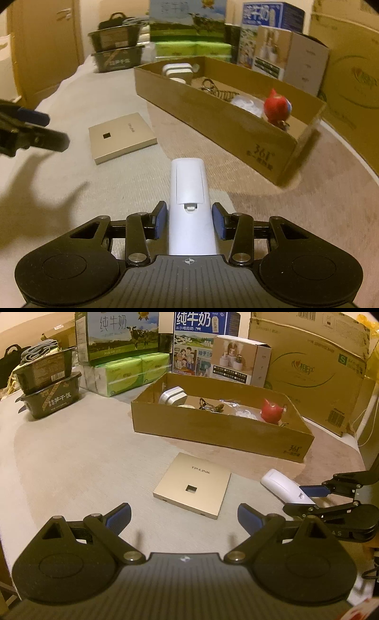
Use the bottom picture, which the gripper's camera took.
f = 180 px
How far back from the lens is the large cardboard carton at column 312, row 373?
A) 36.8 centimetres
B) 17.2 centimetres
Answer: A
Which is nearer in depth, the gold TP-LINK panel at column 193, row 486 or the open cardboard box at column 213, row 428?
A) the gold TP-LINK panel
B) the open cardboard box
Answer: A
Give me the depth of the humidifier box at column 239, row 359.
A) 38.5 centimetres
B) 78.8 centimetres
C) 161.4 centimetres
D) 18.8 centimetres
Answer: A
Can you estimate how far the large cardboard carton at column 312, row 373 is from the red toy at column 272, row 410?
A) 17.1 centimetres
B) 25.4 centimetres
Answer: B
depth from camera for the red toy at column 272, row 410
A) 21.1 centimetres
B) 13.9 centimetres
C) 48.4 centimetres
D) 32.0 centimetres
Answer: D
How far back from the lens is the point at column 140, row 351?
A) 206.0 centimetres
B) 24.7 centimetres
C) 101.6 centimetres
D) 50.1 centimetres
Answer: D
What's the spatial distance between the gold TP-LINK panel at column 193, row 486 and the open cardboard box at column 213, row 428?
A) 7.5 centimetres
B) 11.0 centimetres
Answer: B
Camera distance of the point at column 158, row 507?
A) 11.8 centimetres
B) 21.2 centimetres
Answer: B
